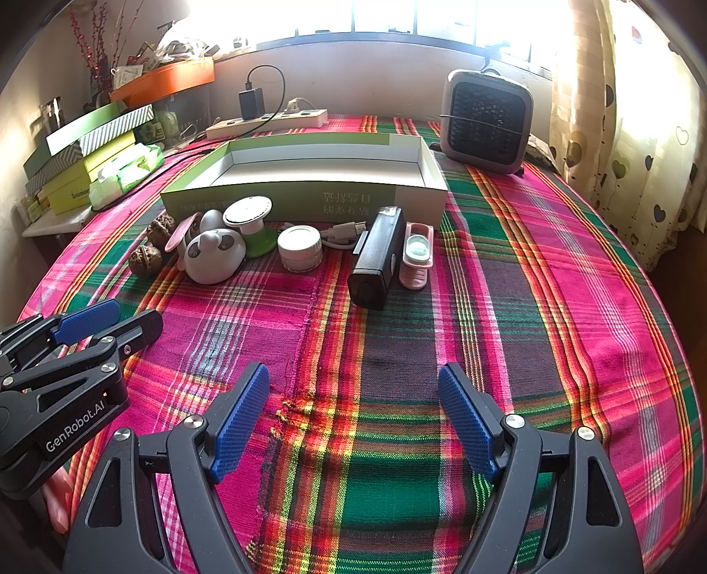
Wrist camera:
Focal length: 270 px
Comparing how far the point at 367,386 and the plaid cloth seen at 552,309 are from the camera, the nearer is the point at 367,386.
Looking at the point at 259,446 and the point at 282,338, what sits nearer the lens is the point at 259,446.
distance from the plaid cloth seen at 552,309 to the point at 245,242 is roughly 8in
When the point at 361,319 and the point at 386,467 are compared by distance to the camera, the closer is the point at 386,467.
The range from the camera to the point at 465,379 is 4in.
